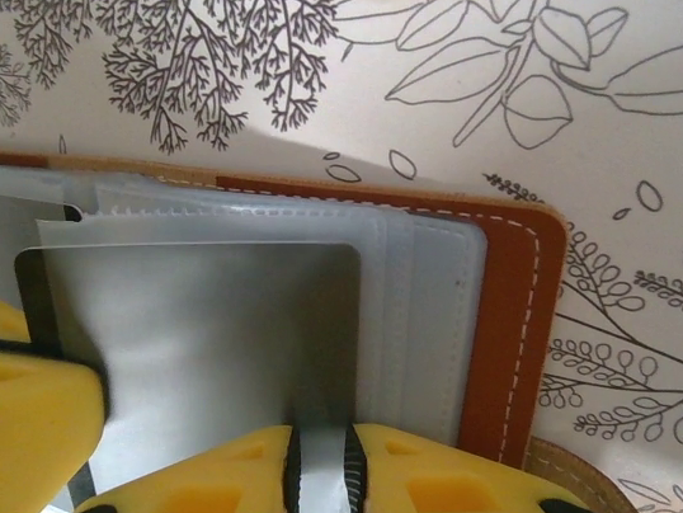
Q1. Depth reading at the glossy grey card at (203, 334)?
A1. 3.4 inches

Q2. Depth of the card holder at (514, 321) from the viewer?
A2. 3.0 inches

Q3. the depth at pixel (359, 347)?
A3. 3.3 inches

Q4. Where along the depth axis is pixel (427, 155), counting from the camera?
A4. 3.1 inches

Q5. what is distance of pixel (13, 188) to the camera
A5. 4.1 inches

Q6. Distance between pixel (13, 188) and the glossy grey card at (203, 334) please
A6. 2.3 inches

